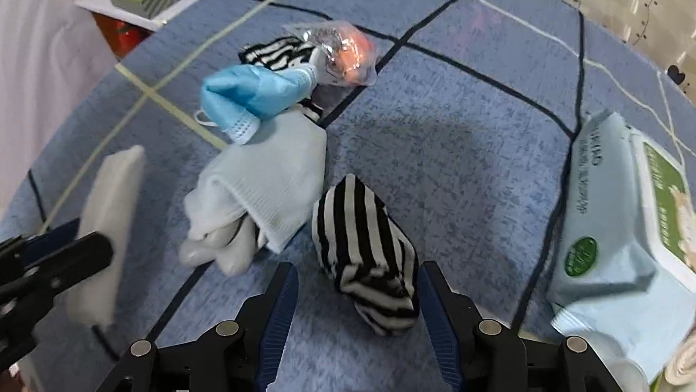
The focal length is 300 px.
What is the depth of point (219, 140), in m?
0.192
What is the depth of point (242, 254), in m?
0.134
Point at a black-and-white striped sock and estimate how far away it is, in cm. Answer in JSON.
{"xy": [371, 261], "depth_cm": 13.0}
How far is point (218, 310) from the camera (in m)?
0.142
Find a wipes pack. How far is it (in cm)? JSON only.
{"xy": [599, 270], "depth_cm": 11.0}
